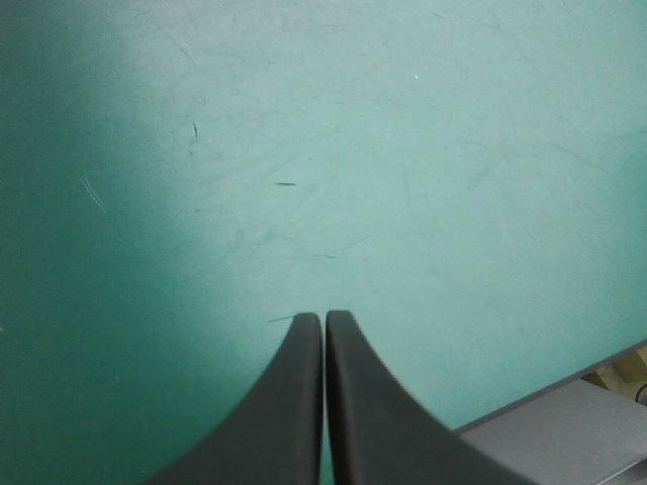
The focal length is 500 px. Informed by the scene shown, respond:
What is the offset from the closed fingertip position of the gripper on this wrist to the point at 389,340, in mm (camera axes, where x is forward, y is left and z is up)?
(117, -32, -26)

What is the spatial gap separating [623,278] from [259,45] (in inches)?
8.89

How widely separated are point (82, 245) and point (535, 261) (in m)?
0.22

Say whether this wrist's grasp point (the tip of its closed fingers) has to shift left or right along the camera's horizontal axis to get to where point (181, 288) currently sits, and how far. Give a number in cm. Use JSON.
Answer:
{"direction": "left", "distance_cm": 6.2}

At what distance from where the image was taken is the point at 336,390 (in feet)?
0.29

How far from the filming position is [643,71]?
11.74 inches

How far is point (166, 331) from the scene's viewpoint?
0.21 metres

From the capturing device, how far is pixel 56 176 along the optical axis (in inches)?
8.86

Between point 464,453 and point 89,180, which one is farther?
point 89,180

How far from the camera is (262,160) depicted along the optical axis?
0.24 m

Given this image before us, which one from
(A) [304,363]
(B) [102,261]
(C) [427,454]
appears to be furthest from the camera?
(B) [102,261]

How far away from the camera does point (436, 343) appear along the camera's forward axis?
240mm

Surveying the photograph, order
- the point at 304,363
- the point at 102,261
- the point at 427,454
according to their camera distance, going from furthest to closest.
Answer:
the point at 102,261
the point at 304,363
the point at 427,454

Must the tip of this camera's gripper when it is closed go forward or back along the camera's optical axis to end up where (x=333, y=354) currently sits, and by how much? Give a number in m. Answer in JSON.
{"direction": "back", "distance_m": 0.024}

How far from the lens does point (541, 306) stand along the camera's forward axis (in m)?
0.26

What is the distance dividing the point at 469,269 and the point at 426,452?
0.19 metres

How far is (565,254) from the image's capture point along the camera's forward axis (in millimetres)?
264

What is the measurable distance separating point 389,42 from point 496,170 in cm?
9.1

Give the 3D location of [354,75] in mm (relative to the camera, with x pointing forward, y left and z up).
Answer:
(261, -18, 74)

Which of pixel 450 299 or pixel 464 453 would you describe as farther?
pixel 450 299

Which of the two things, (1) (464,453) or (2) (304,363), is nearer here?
(1) (464,453)

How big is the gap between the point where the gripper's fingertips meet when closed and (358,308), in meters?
0.12

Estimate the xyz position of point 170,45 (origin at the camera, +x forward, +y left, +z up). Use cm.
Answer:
(24.9, 7.4, 8.5)

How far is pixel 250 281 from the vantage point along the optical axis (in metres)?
0.23

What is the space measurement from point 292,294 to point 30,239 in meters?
0.12

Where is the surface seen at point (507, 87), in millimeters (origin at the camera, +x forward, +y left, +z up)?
(281, -105, 73)

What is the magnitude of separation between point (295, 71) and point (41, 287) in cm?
15.3
